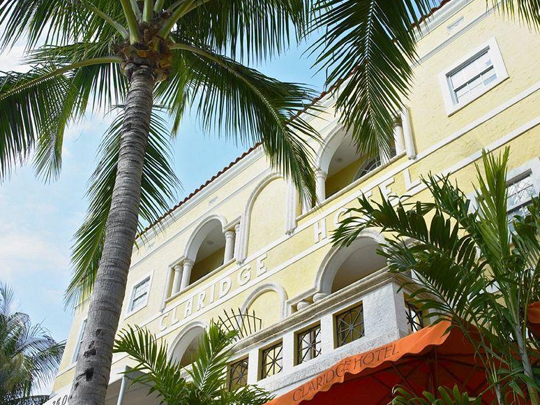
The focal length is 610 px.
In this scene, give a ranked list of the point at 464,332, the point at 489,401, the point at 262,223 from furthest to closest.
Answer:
the point at 262,223, the point at 489,401, the point at 464,332

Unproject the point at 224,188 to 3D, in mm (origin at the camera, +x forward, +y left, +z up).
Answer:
(18519, 1389, 434)

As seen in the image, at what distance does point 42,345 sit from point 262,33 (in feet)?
68.8

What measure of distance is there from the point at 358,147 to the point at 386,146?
0.38 metres

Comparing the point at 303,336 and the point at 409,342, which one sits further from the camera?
the point at 303,336

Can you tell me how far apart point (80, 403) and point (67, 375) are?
56.2ft

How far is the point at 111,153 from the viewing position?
8.46 m

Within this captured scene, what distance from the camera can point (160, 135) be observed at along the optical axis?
8550 millimetres

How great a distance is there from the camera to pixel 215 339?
7.78 m

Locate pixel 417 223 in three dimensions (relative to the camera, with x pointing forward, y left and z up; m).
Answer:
(5.64, -1.35, -0.19)

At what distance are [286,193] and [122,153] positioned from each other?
9364 millimetres

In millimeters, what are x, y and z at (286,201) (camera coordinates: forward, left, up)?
(15450, -413, 27)

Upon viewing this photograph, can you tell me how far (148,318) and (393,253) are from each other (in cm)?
1370

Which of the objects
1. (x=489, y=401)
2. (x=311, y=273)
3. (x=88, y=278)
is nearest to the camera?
(x=489, y=401)

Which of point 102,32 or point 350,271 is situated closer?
point 102,32

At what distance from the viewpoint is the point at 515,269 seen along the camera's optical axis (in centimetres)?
523

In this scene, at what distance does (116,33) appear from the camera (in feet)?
27.0

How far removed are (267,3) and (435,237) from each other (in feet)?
13.4

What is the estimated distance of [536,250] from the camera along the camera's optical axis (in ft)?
17.9

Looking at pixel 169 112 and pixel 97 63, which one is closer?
pixel 97 63

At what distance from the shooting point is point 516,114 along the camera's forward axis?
10.9m

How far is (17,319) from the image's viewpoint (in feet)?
83.0

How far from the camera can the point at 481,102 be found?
460 inches
